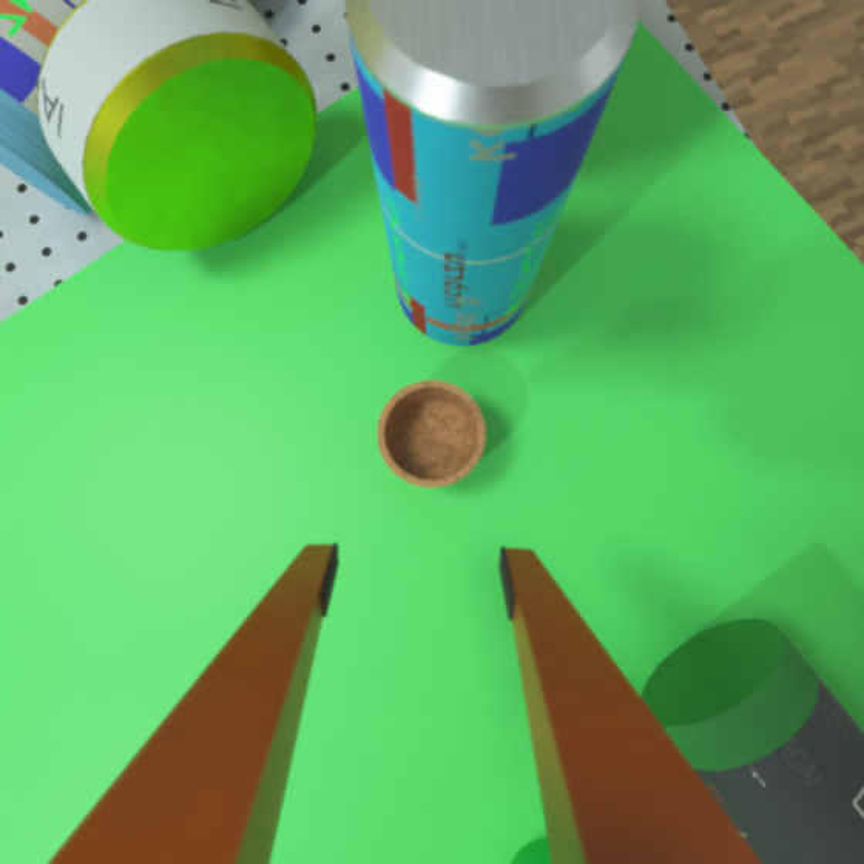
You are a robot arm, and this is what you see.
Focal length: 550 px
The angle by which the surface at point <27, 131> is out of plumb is 43°.
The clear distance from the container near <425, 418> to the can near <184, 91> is 4 inches.
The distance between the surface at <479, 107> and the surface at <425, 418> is 5 inches.
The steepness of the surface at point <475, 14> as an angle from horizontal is 0°.
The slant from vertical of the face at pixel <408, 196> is 0°.
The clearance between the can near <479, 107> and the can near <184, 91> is 2 inches.
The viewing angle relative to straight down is 9°.
